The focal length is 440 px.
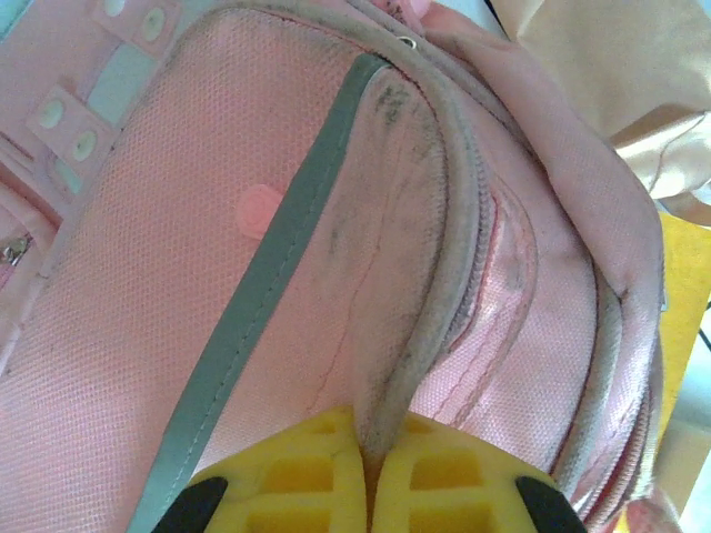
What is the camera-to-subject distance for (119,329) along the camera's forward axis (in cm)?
11.3

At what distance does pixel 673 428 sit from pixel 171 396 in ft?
1.105

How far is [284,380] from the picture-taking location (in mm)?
105

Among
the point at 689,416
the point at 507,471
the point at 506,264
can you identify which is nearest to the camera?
the point at 507,471

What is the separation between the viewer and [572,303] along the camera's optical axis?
105 millimetres

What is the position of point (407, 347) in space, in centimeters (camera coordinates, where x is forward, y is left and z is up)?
(7.7, -0.9, -1.4)

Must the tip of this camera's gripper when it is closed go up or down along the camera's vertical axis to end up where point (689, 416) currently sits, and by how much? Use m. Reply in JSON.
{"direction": "down", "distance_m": 0.072}

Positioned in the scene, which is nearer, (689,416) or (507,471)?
(507,471)

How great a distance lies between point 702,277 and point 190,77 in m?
0.355

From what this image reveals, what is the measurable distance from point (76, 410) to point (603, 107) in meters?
0.360

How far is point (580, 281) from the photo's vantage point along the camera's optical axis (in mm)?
106

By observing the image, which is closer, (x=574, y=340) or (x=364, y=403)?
(x=364, y=403)

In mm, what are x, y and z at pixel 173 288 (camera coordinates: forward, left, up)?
(110, 45, -5)

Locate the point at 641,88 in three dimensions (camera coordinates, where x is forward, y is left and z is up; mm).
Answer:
(310, -206, 129)

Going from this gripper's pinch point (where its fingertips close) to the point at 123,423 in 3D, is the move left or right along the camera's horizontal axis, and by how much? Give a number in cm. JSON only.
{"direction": "left", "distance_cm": 6.1}

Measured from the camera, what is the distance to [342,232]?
0.320 feet

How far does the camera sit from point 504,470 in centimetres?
6.6

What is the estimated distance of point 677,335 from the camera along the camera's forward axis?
0.302 meters

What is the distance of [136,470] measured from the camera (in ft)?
0.376

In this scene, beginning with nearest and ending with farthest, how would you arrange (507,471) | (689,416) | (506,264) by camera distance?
(507,471) → (506,264) → (689,416)

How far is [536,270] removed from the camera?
0.331 feet

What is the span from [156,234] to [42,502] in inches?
3.15

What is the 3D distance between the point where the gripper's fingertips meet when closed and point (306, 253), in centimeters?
4.0

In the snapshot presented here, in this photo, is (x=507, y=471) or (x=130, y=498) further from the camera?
(x=130, y=498)

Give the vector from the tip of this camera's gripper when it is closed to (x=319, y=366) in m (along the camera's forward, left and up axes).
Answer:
(0.008, 0.009, 0.011)

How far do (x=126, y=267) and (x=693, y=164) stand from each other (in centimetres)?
36.8
